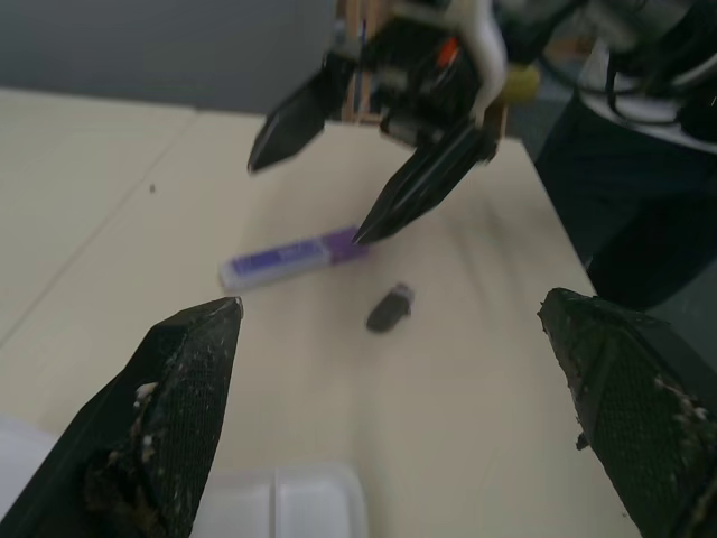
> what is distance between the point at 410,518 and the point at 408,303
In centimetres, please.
12.8
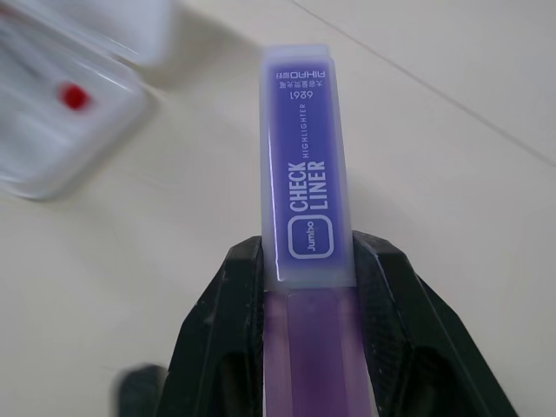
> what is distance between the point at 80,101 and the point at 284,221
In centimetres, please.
17.6
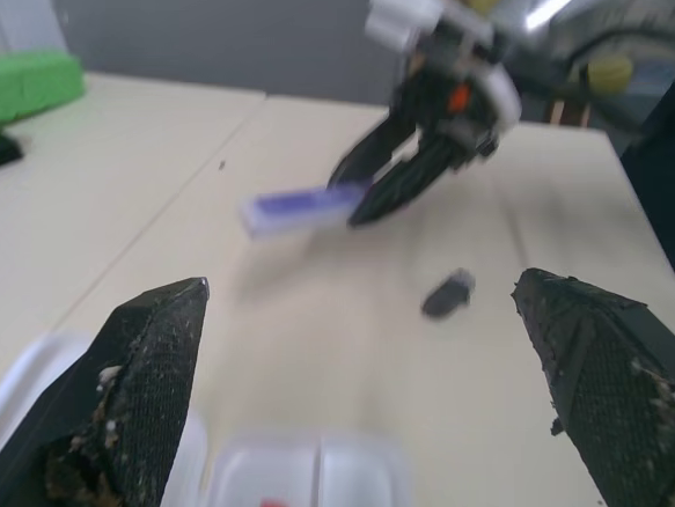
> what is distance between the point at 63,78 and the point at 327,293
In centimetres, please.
53.1
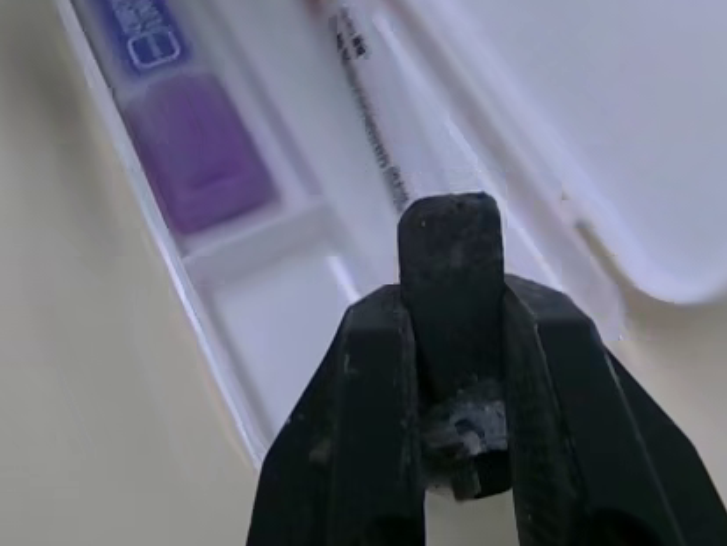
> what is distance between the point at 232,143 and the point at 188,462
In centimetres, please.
7.8
